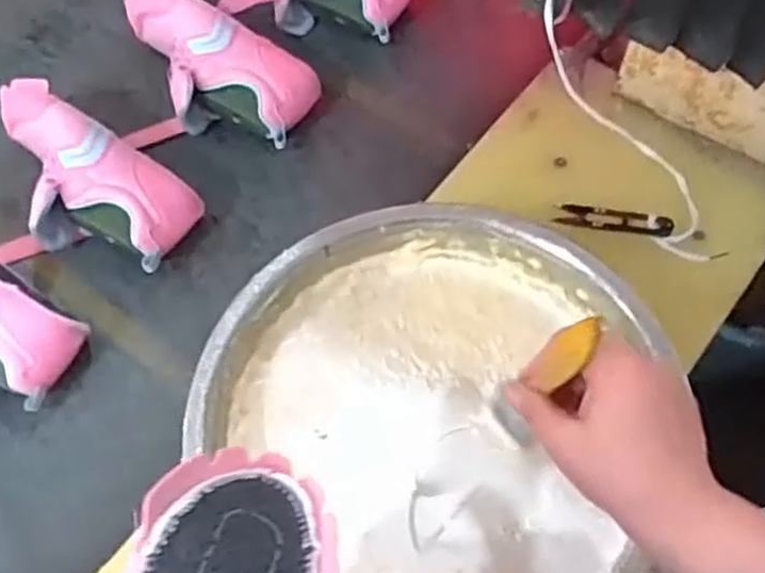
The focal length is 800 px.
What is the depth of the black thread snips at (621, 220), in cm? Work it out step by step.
Endpoints: (557, 216), (674, 231)
Actual span ≈ 10.6 cm
Span in pixels = √((674 - 557)² + (231 - 216)²) = 118 px
Distance from the camera = focal length × actual span / span in pixels = 800 × 10.6 / 118 = 71.9 cm
